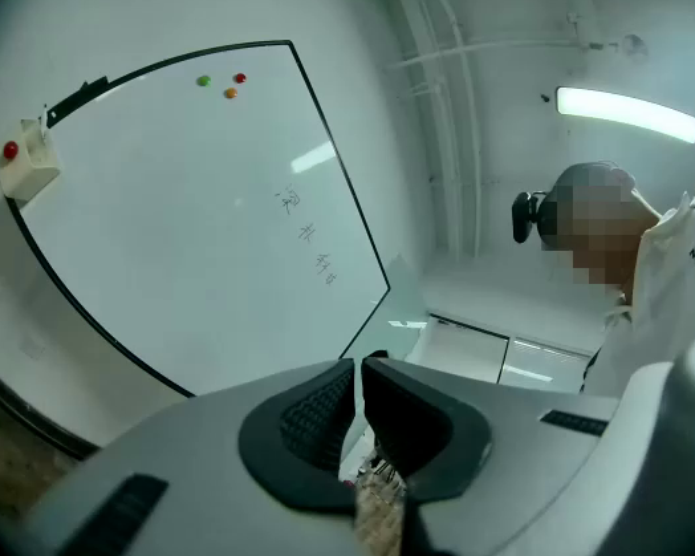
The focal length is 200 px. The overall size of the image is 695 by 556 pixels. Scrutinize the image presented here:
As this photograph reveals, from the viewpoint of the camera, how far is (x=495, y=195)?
1.89 m

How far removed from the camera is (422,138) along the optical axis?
1888 mm

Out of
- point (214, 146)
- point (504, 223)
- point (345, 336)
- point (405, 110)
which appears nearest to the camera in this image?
point (214, 146)

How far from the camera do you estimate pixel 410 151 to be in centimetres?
174.7

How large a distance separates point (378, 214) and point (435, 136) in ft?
4.38

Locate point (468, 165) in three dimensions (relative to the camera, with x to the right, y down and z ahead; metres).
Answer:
(1.363, -1.260, 1.821)

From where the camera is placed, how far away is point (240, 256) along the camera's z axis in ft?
1.69

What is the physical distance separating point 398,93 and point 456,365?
2.73 meters

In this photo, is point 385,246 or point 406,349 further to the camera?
point 406,349

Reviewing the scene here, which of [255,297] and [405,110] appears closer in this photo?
[255,297]

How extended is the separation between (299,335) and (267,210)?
443 millimetres

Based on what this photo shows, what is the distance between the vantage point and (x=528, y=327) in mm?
1649

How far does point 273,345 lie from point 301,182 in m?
0.55

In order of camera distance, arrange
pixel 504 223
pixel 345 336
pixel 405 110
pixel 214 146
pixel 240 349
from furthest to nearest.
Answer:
pixel 504 223 → pixel 405 110 → pixel 345 336 → pixel 240 349 → pixel 214 146

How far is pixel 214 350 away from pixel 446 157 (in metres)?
2.41

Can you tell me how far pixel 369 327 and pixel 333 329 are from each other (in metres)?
0.64

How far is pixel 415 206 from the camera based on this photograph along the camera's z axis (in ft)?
6.72

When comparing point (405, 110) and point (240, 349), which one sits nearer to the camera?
point (240, 349)

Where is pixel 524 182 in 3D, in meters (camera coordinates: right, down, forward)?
(1.927, -1.017, 1.575)

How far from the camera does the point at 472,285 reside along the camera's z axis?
7.342ft

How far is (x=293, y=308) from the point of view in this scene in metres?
0.68

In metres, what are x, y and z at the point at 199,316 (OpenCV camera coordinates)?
(-0.385, 0.105, 0.457)

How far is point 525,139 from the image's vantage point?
1289 mm
